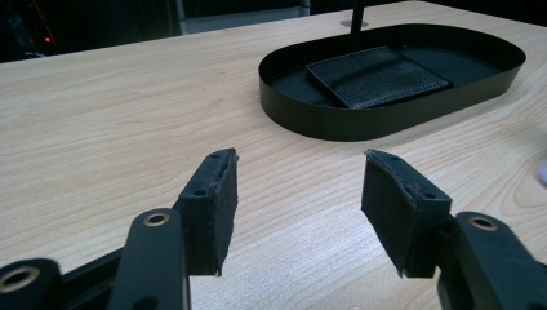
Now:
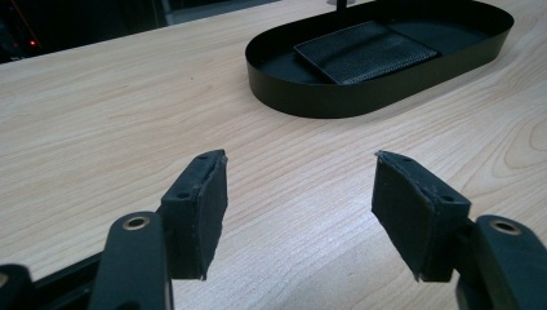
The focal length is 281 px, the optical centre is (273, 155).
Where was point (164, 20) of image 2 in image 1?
[178, 27]
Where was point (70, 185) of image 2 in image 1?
[74, 190]
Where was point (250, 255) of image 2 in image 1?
[252, 278]
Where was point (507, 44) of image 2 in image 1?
[518, 79]
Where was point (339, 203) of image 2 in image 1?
[345, 230]
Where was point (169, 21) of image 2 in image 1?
[183, 29]
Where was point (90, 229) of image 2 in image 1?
[91, 237]
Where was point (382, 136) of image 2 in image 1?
hidden
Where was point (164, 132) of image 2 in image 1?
[172, 142]
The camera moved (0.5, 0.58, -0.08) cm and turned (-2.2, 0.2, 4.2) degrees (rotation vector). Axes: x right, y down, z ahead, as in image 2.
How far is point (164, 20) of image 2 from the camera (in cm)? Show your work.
Match in image 1: (178, 27)
Lens distortion: small
With the camera's turn undone = (178, 27) rotated by (2.2, -0.2, -4.2) degrees = (165, 21)
Shift in x = 165 - 164 = 1 px, too small to triangulate
Depth by eye ≈ 153.0 cm
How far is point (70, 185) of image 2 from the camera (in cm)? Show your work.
Match in image 1: (74, 190)
Lens distortion: small
With the camera's turn undone = (74, 190) rotated by (2.2, -0.2, -4.2) degrees = (76, 194)
Shift in y = 194 - 185 = 9 px, too small to triangulate
Depth by eye ≈ 19.4 cm
